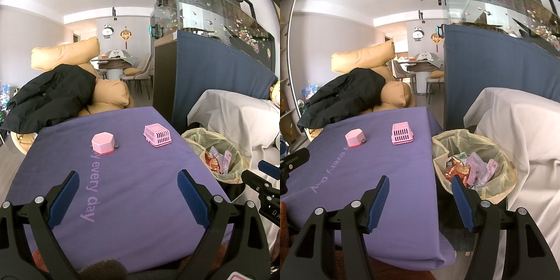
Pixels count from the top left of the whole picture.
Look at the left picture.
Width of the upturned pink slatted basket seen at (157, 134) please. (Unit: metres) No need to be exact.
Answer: Around 0.07 m across.
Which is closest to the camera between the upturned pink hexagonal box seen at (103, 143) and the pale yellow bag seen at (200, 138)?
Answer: The upturned pink hexagonal box is nearer.
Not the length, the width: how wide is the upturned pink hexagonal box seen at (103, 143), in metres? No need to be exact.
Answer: Probably around 0.06 m.
